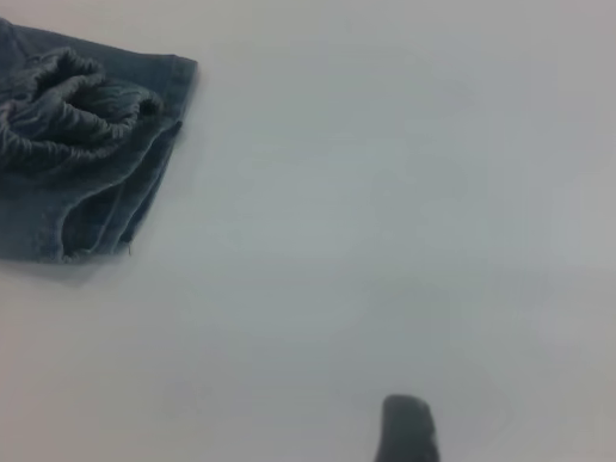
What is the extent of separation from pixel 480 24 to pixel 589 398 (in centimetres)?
31.5

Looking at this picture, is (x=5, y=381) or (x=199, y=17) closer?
(x=5, y=381)

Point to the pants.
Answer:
[54,137]

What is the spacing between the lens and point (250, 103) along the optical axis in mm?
551

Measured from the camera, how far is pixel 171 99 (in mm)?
546

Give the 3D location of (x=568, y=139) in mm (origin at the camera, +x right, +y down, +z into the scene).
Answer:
(186, -66, 519)

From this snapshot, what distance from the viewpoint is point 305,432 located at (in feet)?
1.344

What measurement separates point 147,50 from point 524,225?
322mm

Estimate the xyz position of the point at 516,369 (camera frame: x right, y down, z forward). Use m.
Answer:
(0.123, 0.082, 0.425)

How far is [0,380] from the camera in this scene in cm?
43.6

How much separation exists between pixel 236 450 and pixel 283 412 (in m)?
0.033

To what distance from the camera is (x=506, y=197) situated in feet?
1.618

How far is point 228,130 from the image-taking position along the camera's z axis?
537 mm

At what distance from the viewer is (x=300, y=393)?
42.3 centimetres

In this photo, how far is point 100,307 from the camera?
18.12 inches

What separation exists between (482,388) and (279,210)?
0.583 ft

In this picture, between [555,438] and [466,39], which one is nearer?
[555,438]
